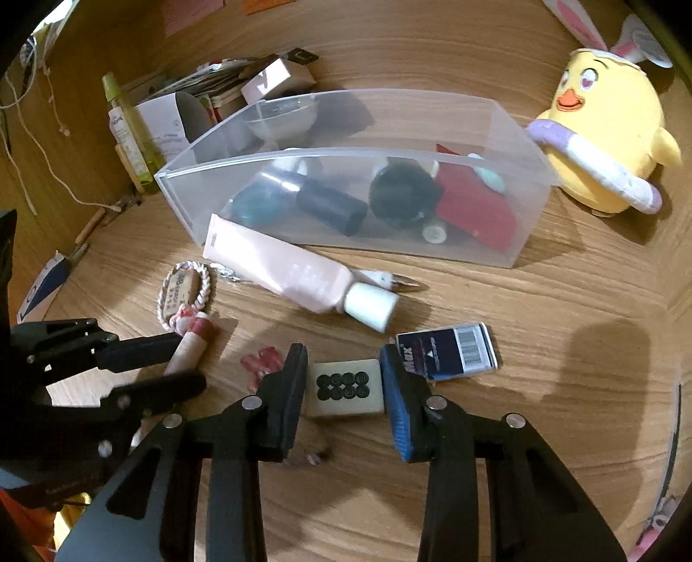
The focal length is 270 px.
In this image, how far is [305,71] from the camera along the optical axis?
0.878 feet

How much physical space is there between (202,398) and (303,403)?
0.062 meters

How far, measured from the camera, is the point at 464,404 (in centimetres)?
10.9

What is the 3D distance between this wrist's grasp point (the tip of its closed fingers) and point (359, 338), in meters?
0.016

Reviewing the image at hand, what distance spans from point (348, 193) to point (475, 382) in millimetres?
118

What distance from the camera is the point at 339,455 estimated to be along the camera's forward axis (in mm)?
104

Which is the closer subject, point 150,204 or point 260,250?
point 260,250

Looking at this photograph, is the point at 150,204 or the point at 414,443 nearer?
the point at 414,443

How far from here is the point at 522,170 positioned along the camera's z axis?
3.77 inches

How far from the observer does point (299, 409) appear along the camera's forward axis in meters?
0.087

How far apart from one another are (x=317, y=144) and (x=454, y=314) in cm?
23.5

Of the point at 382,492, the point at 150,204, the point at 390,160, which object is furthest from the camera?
the point at 150,204

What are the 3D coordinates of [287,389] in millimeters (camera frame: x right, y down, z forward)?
(-19, 35, 86)

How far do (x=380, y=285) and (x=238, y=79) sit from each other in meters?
0.325

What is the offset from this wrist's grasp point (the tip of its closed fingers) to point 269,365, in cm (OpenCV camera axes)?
(-3.9, 0.5, 0.3)

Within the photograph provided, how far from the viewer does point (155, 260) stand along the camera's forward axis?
212 mm

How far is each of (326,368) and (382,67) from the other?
0.347m

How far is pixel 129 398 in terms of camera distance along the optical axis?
0.087 m

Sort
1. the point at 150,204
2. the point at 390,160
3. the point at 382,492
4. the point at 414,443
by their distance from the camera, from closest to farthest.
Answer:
the point at 414,443, the point at 382,492, the point at 390,160, the point at 150,204

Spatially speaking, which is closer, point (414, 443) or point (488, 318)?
point (414, 443)

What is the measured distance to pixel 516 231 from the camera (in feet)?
0.412

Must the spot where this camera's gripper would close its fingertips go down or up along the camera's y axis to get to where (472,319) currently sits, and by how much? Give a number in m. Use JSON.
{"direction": "up", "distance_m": 0.019}

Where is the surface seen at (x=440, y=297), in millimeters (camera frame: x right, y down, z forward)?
(57, 6, 147)

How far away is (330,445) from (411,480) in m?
0.041

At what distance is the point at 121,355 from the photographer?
109 millimetres

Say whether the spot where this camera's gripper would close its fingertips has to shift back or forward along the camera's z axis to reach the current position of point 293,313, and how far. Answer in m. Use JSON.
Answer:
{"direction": "forward", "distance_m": 0.026}

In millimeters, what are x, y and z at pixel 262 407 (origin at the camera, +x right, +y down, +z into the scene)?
(-25, 38, 75)
